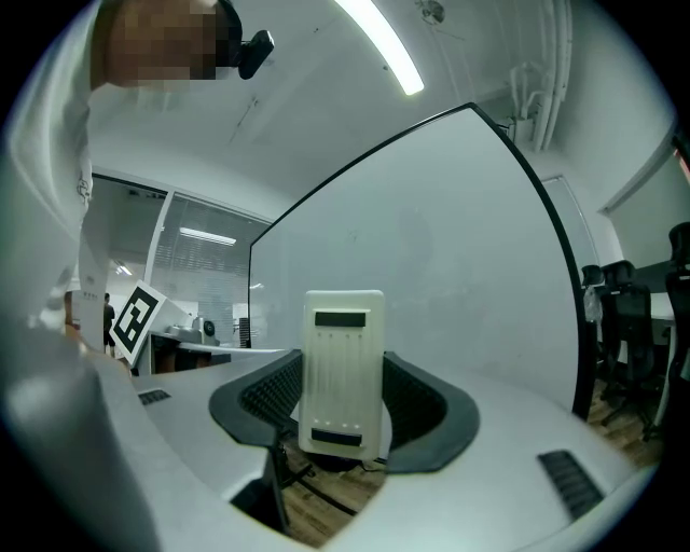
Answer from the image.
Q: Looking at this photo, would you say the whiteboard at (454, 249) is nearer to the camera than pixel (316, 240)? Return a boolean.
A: True
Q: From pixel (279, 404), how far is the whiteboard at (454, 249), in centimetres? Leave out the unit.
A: 36.3
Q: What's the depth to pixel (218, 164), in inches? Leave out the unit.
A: 55.7
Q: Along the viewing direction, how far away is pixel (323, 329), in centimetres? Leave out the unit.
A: 9.9
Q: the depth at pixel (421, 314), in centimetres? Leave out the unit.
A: 32.1
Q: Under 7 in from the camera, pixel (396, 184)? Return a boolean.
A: False
